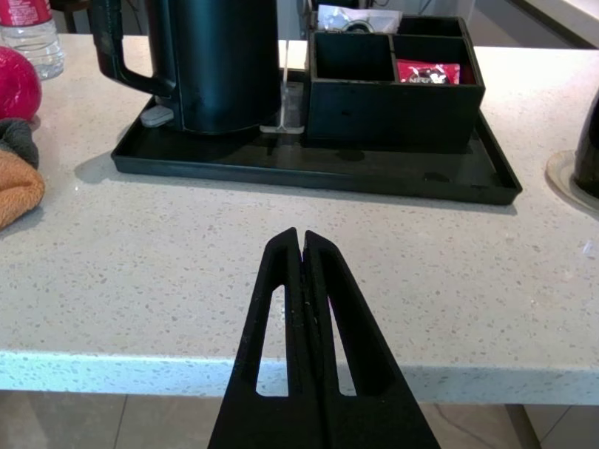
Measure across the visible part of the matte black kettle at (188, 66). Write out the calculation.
True size: about 16.5 cm
Edge pixels: (100, 66), (278, 66)
Size in the image = 278 - 100 = 178 px
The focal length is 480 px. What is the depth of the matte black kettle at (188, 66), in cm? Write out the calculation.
Depth = focal length * true size / size in the image = 480 * 16.5 / 178 = 44.5 cm
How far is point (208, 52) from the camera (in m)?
0.43
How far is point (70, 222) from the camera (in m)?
0.39
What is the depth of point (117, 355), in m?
0.29
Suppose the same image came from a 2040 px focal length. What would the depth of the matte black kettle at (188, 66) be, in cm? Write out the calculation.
Depth = focal length * true size / size in the image = 2040 * 16.5 / 178 = 189.1 cm
